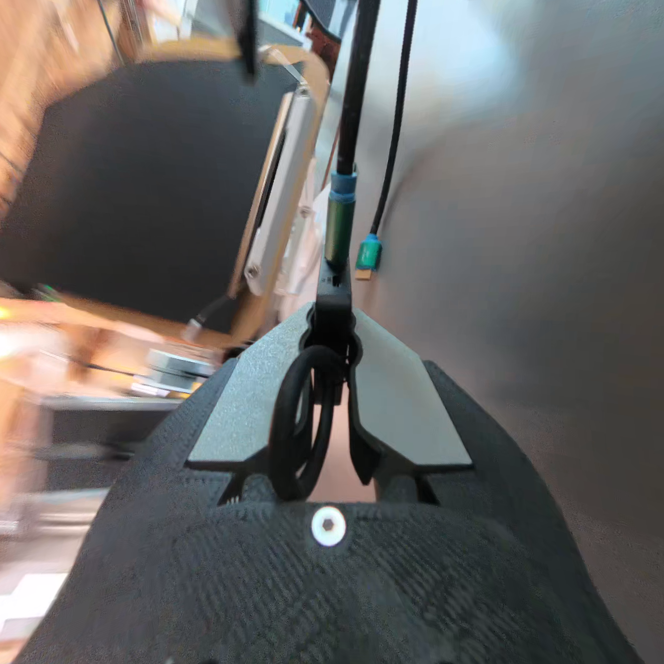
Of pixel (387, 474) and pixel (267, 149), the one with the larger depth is pixel (267, 149).
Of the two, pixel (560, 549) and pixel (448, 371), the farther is pixel (448, 371).
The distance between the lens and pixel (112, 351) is 186.4 inches.
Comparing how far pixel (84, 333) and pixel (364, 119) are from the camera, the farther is pixel (84, 333).
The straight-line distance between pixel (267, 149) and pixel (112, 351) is 227.9 inches.
